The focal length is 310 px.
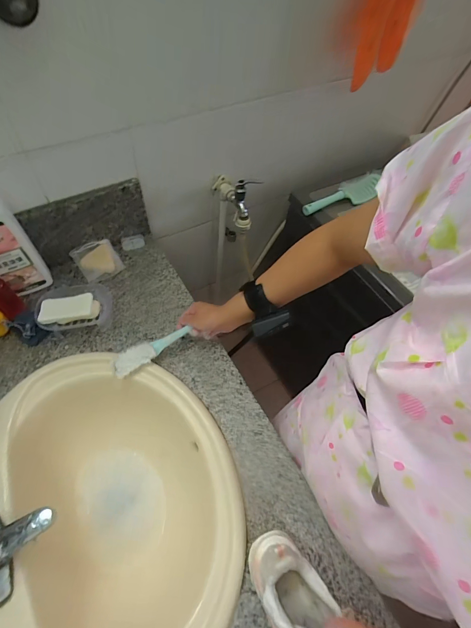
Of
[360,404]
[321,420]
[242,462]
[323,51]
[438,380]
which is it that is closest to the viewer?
[438,380]

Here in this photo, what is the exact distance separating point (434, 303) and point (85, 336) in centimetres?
61.4

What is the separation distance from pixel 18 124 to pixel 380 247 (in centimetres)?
61.4

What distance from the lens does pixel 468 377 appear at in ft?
0.694

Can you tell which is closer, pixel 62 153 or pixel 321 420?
pixel 321 420

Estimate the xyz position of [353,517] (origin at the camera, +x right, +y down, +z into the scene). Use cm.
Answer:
(13.2, 23.5, 35.9)

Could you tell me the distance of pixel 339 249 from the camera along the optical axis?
0.444 meters

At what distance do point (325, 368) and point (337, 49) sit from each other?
2.541 feet

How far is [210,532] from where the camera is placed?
60.7 centimetres

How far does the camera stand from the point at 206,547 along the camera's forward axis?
0.588 m

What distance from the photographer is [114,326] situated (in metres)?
0.661

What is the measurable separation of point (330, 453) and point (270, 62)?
0.925 meters

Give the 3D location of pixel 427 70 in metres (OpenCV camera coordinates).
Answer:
(0.508, -0.651, 0.919)

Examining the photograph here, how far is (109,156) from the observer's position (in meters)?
0.629

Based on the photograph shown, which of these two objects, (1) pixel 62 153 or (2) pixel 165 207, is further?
(2) pixel 165 207

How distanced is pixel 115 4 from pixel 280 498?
2.601 ft

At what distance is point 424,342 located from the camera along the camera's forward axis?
0.266m

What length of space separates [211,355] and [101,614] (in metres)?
0.457

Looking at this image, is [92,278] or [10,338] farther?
[92,278]

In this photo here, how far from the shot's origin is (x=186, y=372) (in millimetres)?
619

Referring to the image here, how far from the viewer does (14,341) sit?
61.9 centimetres

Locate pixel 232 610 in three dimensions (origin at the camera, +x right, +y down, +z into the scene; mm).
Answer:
(-6, 422, 423)

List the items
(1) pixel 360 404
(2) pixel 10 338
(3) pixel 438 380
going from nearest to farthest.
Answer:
(3) pixel 438 380, (1) pixel 360 404, (2) pixel 10 338
